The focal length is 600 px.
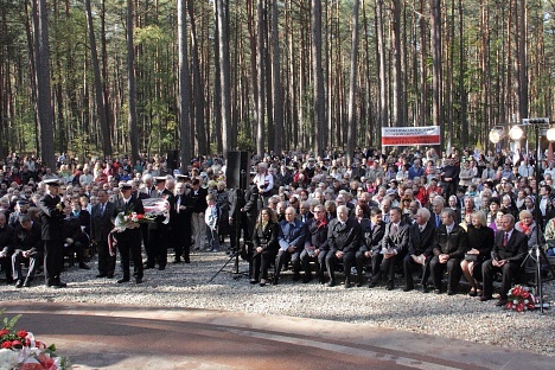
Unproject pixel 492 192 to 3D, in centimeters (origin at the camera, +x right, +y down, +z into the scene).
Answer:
(498, 18, 1366)

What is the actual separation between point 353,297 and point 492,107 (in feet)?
132

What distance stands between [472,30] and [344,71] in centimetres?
1493

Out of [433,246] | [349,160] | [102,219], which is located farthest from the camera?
[349,160]

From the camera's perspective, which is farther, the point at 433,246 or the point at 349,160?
the point at 349,160

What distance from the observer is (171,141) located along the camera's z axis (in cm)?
4288

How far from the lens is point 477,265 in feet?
29.7

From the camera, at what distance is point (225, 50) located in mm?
25580

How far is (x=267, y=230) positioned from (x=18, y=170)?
63.6 feet

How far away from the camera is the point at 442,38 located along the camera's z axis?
42386mm

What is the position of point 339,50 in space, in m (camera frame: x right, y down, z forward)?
(4.58, -9.90, 43.86)

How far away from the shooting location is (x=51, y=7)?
4025 cm

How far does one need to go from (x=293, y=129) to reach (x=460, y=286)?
39.7 m

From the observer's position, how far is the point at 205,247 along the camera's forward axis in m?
14.6

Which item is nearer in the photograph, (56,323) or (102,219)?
(56,323)

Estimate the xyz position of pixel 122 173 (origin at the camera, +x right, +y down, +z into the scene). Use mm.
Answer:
(-5921, -435, 23364)

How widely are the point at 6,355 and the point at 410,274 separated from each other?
6.40 m

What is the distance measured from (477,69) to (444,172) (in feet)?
102

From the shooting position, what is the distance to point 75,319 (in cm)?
824

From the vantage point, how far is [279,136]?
28305mm

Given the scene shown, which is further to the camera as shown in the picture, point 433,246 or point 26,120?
point 26,120

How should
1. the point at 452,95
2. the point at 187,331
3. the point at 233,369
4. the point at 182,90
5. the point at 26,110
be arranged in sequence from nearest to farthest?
the point at 233,369, the point at 187,331, the point at 182,90, the point at 452,95, the point at 26,110

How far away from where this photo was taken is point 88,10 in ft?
91.8
